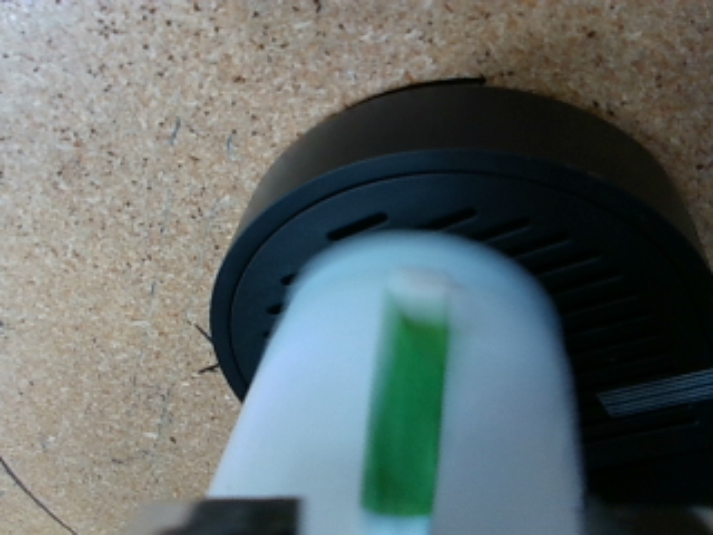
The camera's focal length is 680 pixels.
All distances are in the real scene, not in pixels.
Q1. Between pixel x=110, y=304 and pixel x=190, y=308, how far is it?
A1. 2.5 cm

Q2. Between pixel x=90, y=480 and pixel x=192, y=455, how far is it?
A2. 5.4 cm

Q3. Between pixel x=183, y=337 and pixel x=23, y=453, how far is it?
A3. 11.0 cm

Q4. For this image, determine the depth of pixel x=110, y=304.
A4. 21.0 cm

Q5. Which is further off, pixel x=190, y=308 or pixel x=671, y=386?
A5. pixel x=190, y=308

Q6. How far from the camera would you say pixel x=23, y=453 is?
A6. 27.2 cm

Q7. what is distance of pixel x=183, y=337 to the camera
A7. 21.6 cm

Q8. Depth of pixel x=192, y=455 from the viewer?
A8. 25.8 cm

